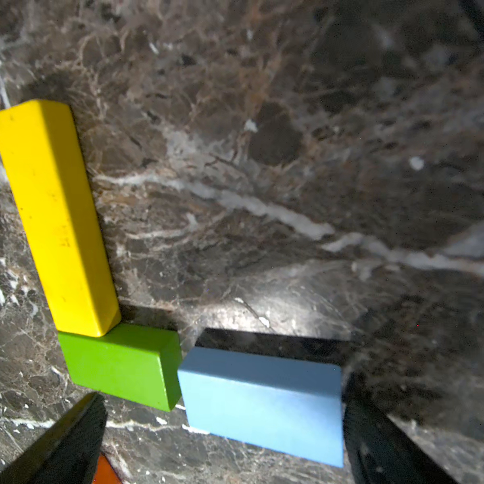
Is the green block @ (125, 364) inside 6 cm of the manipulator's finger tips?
yes
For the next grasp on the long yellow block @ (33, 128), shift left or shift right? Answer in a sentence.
Compared with the jaws, the long yellow block @ (33, 128) is off to the left.
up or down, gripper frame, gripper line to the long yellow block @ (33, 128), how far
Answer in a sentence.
In the wrist view, the vertical jog that puts the tool tip in line with the long yellow block @ (33, 128) is 8.0 cm up.
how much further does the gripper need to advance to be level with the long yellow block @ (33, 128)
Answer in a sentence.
The forward distance from the fingertips along the gripper's axis to the long yellow block @ (33, 128) is 4.0 cm.
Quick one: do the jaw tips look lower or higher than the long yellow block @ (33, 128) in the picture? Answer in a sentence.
The jaw tips are lower in the picture.
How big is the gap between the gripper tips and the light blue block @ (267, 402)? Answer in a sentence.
From the fingertips, the distance to the light blue block @ (267, 402) comes to 1.5 cm.
